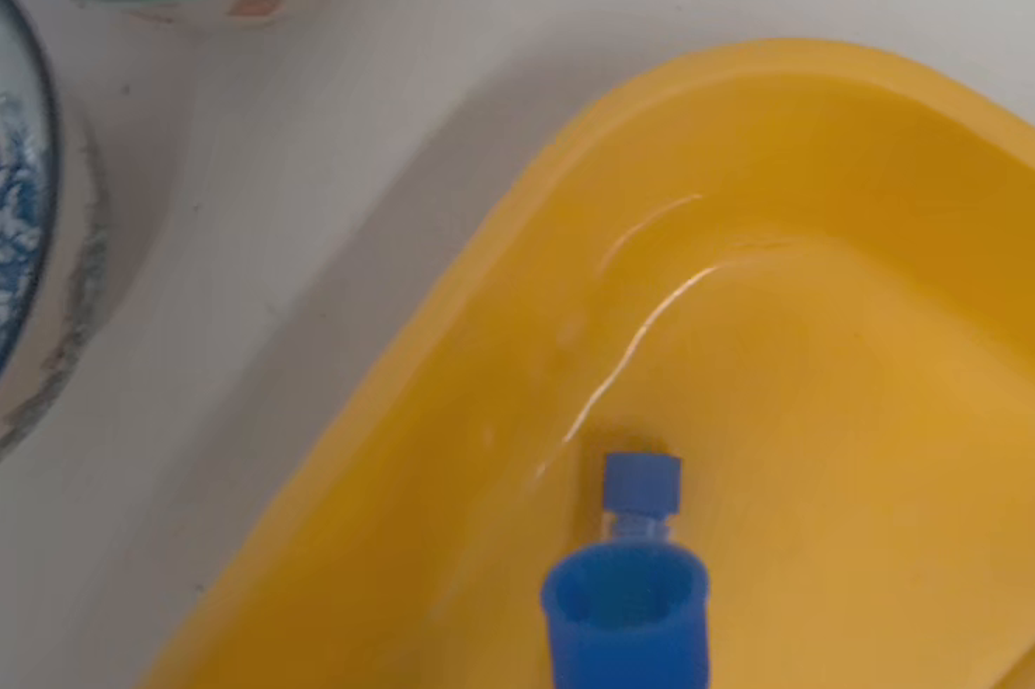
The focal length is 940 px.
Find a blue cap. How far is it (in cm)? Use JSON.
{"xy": [628, 590], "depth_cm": 8.6}
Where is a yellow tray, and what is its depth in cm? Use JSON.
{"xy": [1003, 414], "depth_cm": 18.1}
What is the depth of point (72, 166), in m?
0.17
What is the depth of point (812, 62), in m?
0.16
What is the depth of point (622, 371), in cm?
19.5
